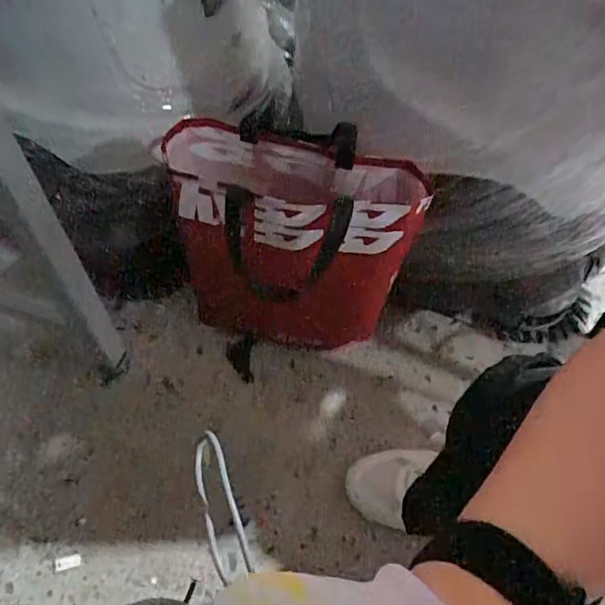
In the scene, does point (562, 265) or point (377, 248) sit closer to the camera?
point (377, 248)

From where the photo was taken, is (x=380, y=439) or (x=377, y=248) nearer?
(x=377, y=248)

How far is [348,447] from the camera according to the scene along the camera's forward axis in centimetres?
80.6

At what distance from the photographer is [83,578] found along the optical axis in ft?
2.392

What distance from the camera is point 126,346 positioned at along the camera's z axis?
2.896ft

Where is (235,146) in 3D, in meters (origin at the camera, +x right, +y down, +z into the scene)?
(-0.086, -0.199, 0.705)

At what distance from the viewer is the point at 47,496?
795 millimetres

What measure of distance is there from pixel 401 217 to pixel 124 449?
53.3cm

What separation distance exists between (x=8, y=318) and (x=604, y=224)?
0.936 meters

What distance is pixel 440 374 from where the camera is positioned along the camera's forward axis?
0.879 m

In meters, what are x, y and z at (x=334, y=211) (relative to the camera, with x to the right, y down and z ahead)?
(0.037, -0.107, 0.654)

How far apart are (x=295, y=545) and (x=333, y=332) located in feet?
1.084

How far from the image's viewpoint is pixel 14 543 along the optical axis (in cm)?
75.3

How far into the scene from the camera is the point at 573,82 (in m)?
0.590

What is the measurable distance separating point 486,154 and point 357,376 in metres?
0.370

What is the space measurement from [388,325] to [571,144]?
37.5cm

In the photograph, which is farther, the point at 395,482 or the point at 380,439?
the point at 380,439

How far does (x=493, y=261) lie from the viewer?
2.624 ft

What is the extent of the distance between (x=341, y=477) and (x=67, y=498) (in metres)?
0.392

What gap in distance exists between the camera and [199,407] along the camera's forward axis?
855 millimetres

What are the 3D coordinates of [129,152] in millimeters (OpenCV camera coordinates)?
(-244, -211, 783)
